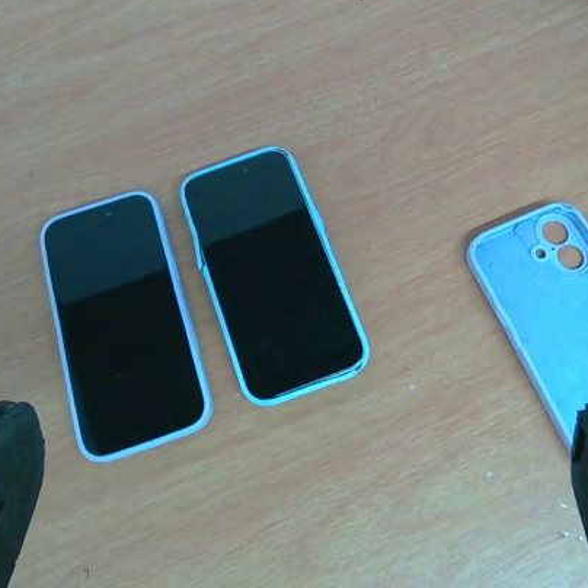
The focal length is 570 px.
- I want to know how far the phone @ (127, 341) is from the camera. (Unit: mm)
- 327 mm
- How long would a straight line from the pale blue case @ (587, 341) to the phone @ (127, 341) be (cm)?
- 27 cm
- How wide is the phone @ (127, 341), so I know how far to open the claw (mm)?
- 77 mm
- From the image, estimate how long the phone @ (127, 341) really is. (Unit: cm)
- 15 cm
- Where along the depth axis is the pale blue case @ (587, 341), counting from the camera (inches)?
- 13 in
